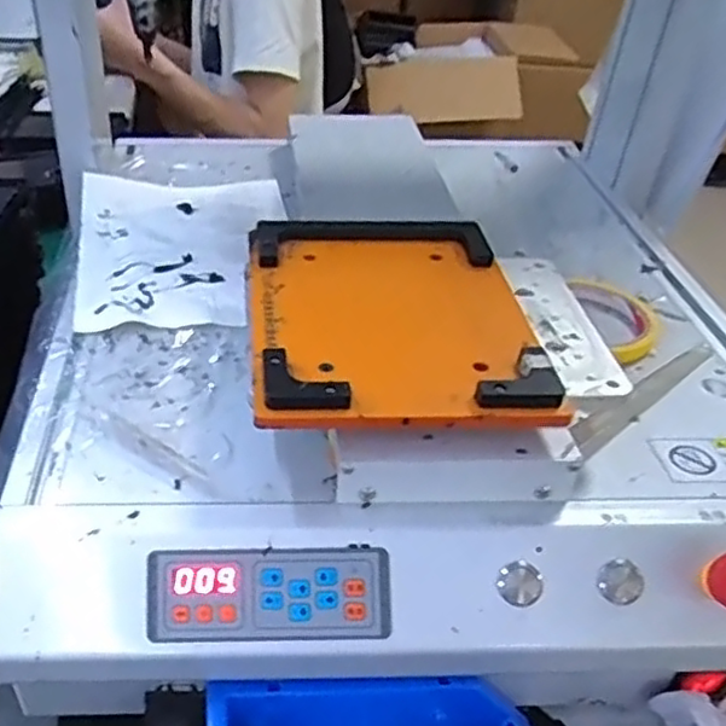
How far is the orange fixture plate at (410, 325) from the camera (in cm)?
43.5
